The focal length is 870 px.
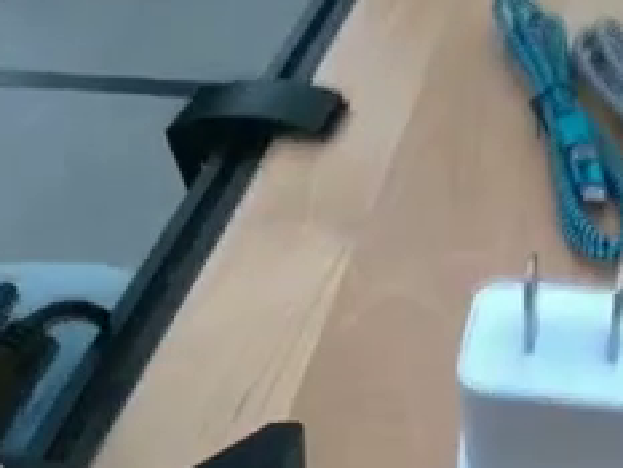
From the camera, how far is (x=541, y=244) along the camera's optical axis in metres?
0.252

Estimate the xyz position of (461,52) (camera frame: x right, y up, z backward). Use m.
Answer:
(0.060, 0.071, -0.343)

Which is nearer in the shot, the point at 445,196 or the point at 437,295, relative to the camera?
the point at 437,295

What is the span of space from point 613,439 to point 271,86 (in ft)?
0.742

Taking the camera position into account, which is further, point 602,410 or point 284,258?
point 284,258

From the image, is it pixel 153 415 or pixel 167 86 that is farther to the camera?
pixel 167 86

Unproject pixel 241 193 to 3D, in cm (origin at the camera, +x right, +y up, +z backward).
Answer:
(-2.1, 1.3, -29.6)

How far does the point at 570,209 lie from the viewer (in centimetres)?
25.2

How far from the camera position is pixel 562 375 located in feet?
0.403

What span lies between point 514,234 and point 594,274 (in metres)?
0.029

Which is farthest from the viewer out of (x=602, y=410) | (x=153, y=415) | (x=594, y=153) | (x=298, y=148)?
(x=298, y=148)

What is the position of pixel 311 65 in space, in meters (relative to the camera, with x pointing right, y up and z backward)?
(0.002, 0.066, -0.353)

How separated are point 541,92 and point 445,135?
0.118 ft

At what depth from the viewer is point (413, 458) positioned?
20.2 centimetres

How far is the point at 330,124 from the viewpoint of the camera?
0.316 m

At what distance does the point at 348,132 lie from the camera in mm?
312

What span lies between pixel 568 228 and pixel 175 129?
150 millimetres

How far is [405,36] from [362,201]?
10.6 cm

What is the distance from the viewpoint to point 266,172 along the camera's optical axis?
0.990 ft

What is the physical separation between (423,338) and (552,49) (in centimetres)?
13.9

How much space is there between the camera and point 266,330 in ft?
0.800

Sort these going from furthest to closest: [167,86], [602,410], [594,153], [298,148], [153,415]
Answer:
[167,86], [298,148], [594,153], [153,415], [602,410]

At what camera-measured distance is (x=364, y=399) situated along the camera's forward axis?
8.61 inches
